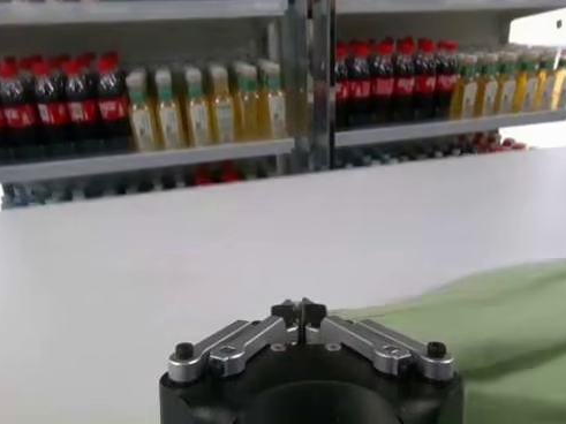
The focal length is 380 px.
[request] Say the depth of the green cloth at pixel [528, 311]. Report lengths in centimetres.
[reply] 27.3 centimetres from the camera.
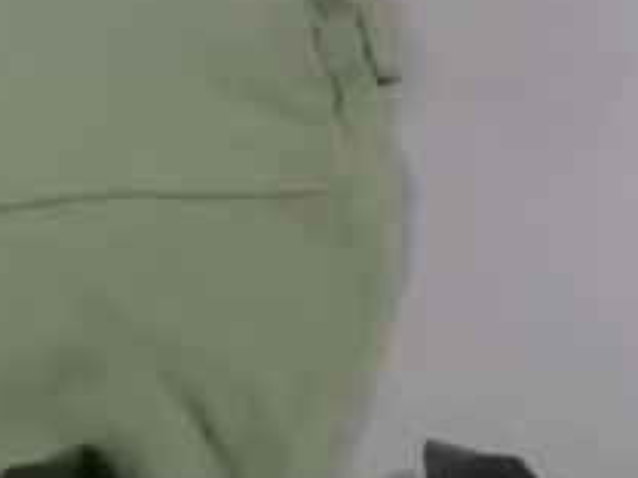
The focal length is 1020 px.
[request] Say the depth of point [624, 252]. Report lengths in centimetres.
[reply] 32.4 centimetres from the camera.
